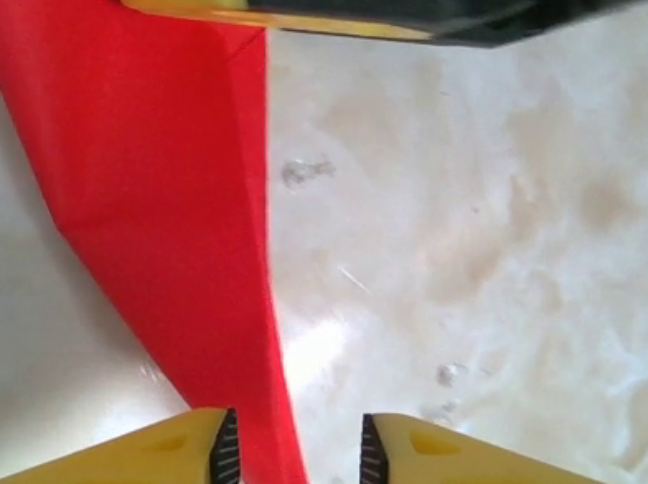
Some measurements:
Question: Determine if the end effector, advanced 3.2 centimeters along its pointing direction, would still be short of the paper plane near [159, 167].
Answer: yes

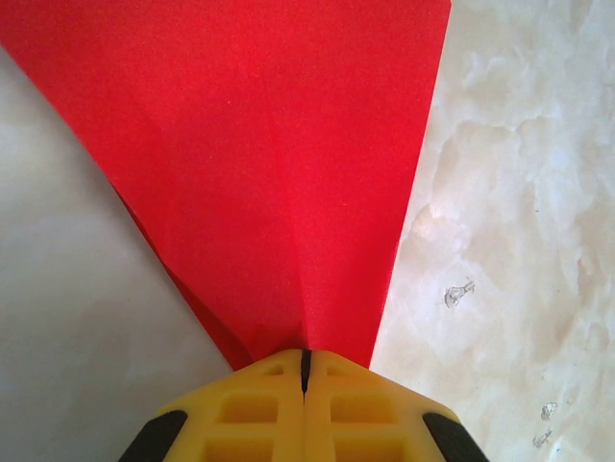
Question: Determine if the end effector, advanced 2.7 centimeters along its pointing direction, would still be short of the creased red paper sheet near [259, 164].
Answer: no

